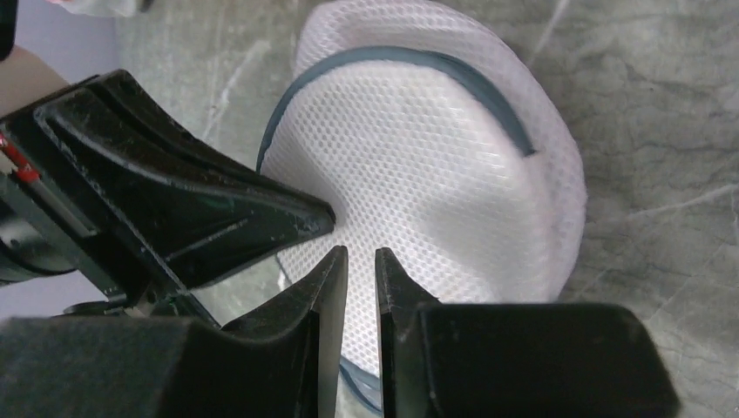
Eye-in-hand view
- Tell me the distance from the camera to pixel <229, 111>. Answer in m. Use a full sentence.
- Looking through the camera, pixel <229, 111> is about 0.358 m away.
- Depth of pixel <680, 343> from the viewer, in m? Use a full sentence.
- The photo places pixel <680, 343> at a depth of 0.134 m.
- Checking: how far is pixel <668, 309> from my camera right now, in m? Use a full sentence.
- The camera depth at pixel <668, 309> is 0.135 m.
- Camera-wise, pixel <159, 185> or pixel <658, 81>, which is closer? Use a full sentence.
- Of pixel <159, 185> and pixel <658, 81>, the camera is closer to pixel <658, 81>.
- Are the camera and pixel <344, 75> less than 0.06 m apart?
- No.
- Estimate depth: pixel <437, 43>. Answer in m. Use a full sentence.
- The camera is separated from pixel <437, 43> by 0.142 m.
